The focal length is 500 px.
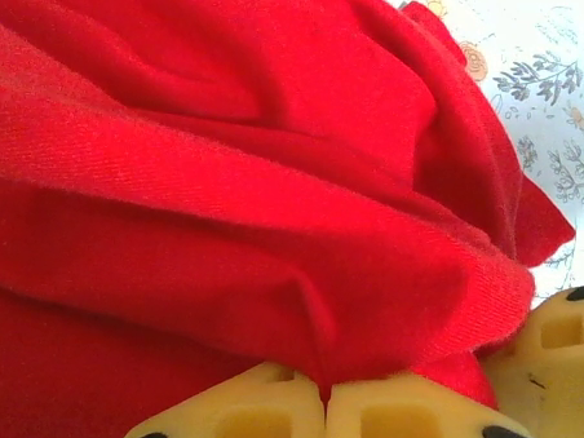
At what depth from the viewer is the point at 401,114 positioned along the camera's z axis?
0.485 feet

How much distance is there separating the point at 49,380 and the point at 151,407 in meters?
0.021

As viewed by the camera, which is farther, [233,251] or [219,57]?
[219,57]

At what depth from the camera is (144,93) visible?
0.123 metres

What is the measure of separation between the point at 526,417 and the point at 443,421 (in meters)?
0.074

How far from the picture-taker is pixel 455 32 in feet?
0.955

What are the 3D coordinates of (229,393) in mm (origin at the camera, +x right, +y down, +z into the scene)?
(-9, 26, 76)

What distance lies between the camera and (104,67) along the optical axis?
122 millimetres

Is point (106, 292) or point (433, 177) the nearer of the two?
point (106, 292)

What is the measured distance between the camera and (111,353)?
104 mm

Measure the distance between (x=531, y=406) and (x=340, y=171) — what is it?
0.244 feet

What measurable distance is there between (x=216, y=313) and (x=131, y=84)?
63mm

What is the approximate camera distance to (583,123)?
0.339m

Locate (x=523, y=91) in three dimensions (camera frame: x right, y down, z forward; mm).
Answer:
(149, -82, 312)

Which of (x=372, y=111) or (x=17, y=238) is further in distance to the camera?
(x=372, y=111)

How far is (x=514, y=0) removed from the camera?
1.097 ft

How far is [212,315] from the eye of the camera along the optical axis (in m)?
0.094

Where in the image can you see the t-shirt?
[220, 137]
